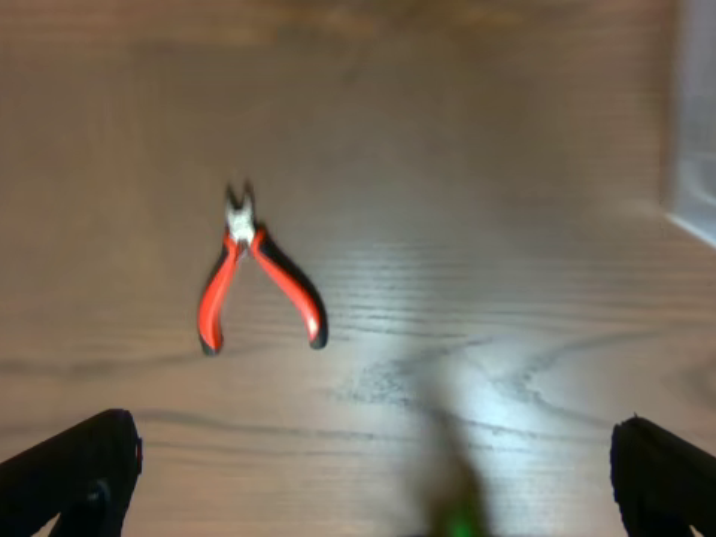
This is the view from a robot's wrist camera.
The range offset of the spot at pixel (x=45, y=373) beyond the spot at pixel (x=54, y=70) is 6.3 cm.
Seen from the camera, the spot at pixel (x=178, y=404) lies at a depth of 33.9 cm.
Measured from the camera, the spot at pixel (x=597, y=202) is 27.3 cm away.
